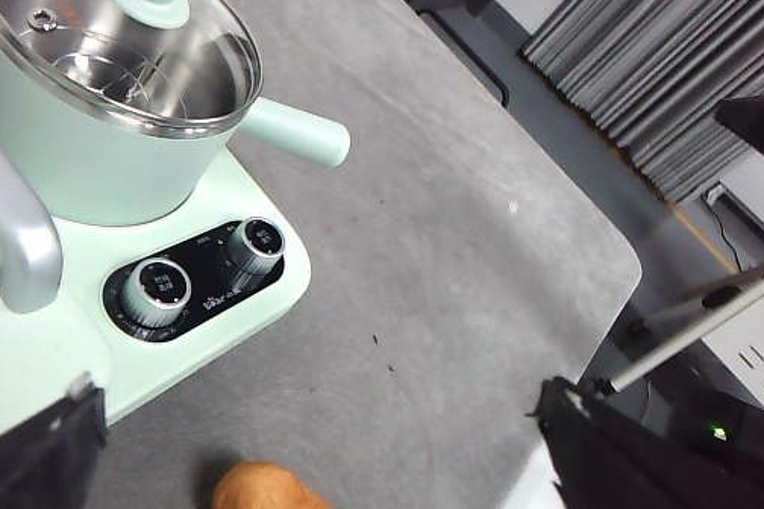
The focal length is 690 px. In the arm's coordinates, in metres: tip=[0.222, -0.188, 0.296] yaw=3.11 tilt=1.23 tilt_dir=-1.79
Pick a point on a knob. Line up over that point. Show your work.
Knob: at (155, 296)
Going straight down, the gripper lands: below the picture
Gap right in the picture: about -0.004 m
Gap up in the picture: about 0.179 m
Picture right, in the arm's axes = (cos(yaw), sin(yaw)) = (cos(3.11), sin(3.11)) = (-1.000, 0.032)
Picture up, in the arm's axes = (-sin(yaw), cos(yaw)) = (-0.032, -1.000)
Move = gap right * picture right + gap up * picture up = -0.004 * (-1.000, 0.032) + 0.179 * (-0.032, -1.000) = (-0.002, -0.179) m
Target = tip + move = (0.222, -0.188) + (-0.002, -0.179) = (0.220, -0.367) m
Length of the move = sqrt((-0.002)^2 + (-0.179)^2) = 0.179 m
Lined up already (within 0.02 m)? 0.179 >= 0.02, so no
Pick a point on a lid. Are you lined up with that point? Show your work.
Lid: at (97, 8)
Going straight down, the gripper lands: below the picture
Gap right in the picture: about -0.082 m
Gap up in the picture: about 0.275 m
Picture right, in the arm's axes = (cos(yaw), sin(yaw)) = (cos(3.11), sin(3.11)) = (-1.000, 0.032)
Picture up, in the arm's axes = (-sin(yaw), cos(yaw)) = (-0.032, -1.000)
Move = gap right * picture right + gap up * picture up = -0.082 * (-1.000, 0.032) + 0.275 * (-0.032, -1.000) = (0.073, -0.278) m
Target = tip + move = (0.222, -0.188) + (0.073, -0.278) = (0.295, -0.466) m
Length of the move = sqrt(0.073^2 + (-0.278)^2) = 0.287 m
Lined up (within 0.02 m)? 0.287 >= 0.02, so no
